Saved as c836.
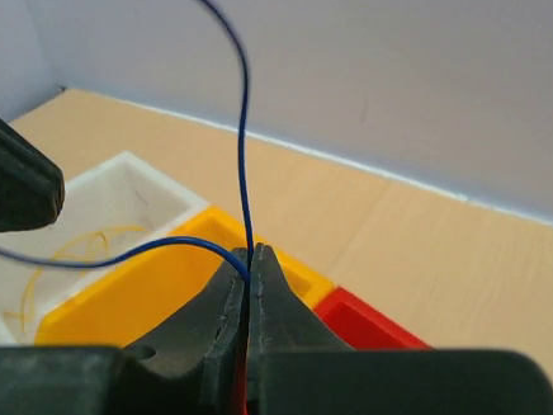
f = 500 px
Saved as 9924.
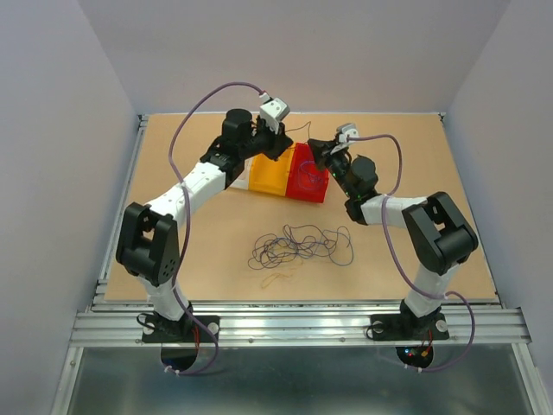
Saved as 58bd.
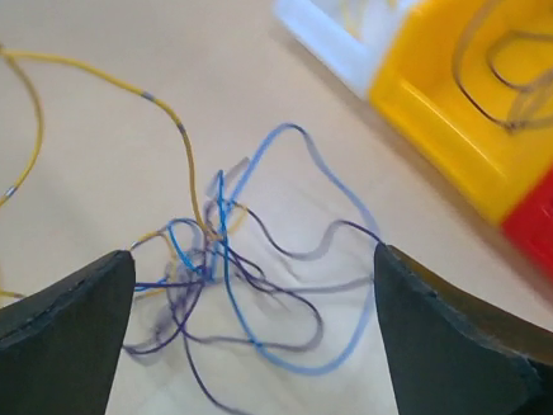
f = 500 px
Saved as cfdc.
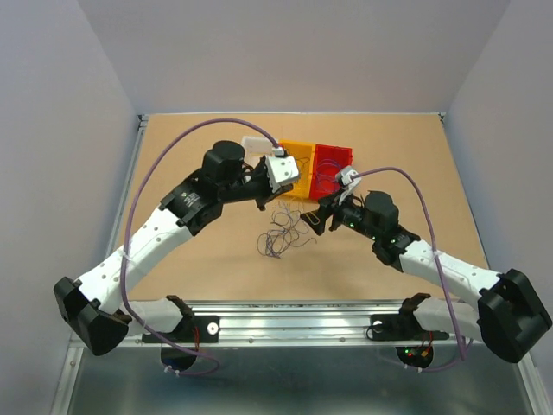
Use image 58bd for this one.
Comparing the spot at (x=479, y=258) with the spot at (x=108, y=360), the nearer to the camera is the spot at (x=108, y=360).
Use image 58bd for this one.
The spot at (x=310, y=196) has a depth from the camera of 349 millimeters.
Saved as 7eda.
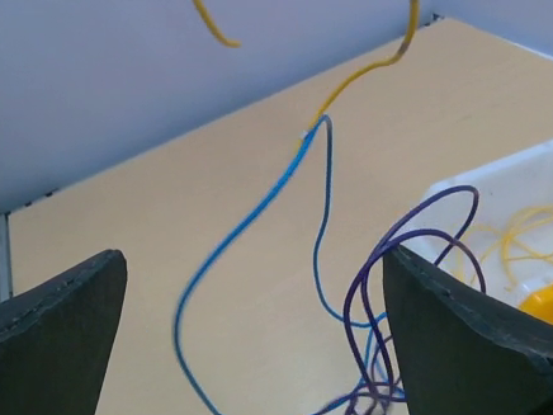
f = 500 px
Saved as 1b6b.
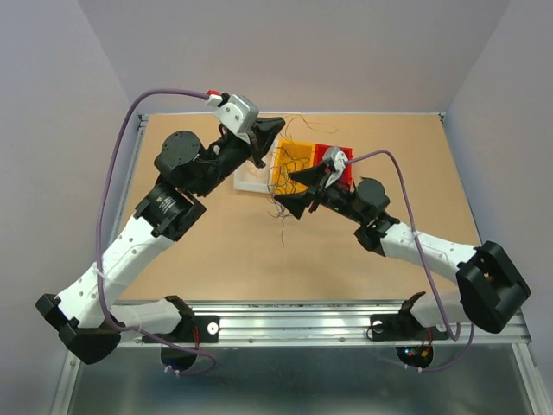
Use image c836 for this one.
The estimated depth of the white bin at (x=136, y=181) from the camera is 436 millimeters.
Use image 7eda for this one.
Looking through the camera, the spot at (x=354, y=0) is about 741 millimeters away.
